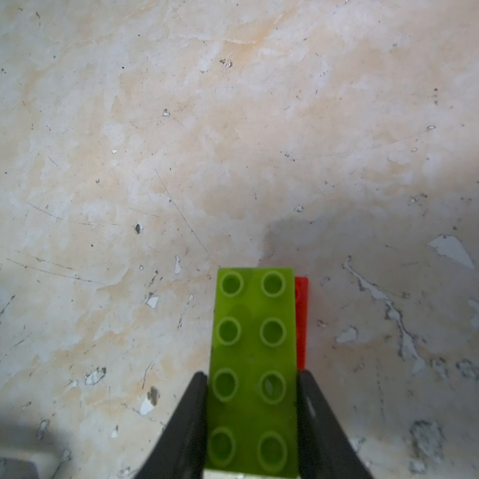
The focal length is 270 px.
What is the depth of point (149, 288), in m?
0.160
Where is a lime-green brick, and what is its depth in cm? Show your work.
Location: (252, 368)
Edge pixels: (209, 371), (296, 373)
Size in the image = √((296 − 209)² + (373 − 371)²) = 87 px
Physical size ≈ 2.8 cm
Depth = focal length × physical size / size in the image = 270 × 2.8 / 87 = 8.7 cm
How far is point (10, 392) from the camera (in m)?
0.167
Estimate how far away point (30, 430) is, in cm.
15.8
